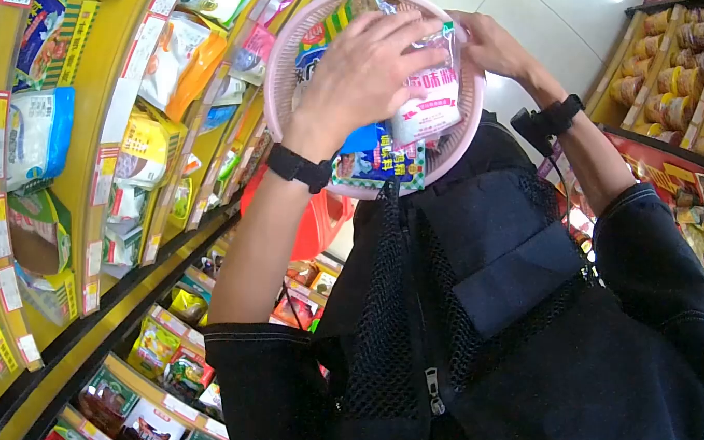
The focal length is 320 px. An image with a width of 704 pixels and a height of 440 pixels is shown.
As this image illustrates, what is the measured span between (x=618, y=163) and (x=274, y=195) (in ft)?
1.275

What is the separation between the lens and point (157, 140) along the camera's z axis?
46.2cm

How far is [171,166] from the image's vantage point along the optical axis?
52.4 cm

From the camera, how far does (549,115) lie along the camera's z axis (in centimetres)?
32.1

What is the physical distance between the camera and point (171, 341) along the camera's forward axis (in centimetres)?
74.0

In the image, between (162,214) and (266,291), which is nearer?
(266,291)

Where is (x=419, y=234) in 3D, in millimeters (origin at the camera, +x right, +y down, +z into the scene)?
(73, 16, 343)

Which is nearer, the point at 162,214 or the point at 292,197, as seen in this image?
the point at 292,197

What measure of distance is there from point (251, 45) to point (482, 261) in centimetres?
62.6

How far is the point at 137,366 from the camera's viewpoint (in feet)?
2.312

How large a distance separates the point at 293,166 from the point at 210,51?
277mm

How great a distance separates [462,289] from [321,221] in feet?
2.588

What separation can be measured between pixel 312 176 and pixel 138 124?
1.181 feet

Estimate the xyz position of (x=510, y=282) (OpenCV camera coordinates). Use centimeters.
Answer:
(14.6, 6.0, 26.6)

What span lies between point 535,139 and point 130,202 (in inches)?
28.32

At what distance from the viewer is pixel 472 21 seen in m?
0.316

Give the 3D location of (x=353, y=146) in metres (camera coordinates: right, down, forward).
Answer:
(0.002, -0.105, 0.451)

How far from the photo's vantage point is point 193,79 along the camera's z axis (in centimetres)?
40.4

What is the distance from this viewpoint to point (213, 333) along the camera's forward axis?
0.990 ft

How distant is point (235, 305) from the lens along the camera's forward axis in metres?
0.300
